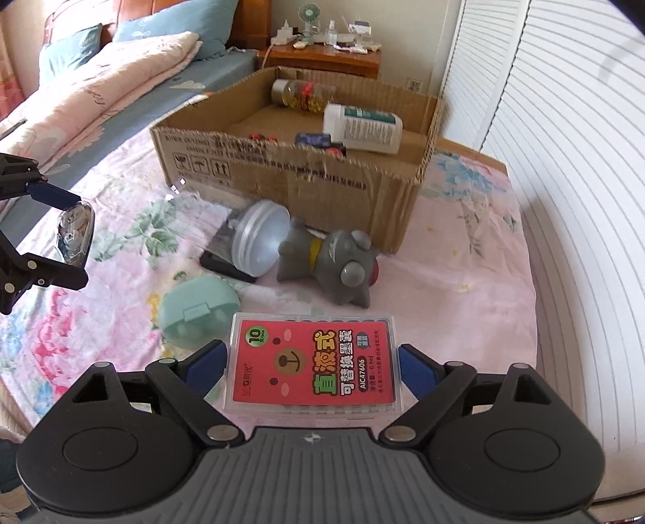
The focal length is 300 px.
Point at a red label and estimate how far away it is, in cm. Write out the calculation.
Pixel: (290, 362)
Edges: (236, 362), (391, 363)
Span in pixels = sqrt((391 - 236)^2 + (363 - 362)^2) = 155 px
Actual span: about 7.2 cm
Depth = focal length * actual span / span in pixels = 300 * 7.2 / 155 = 13.9 cm
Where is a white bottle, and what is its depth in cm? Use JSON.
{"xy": [368, 129], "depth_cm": 28.2}
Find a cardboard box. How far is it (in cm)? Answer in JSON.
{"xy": [204, 146], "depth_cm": 23.0}
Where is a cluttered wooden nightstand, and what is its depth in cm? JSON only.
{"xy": [319, 57], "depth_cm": 91.8}
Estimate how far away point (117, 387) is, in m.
0.066
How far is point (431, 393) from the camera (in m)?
0.071
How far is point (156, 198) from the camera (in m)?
0.284
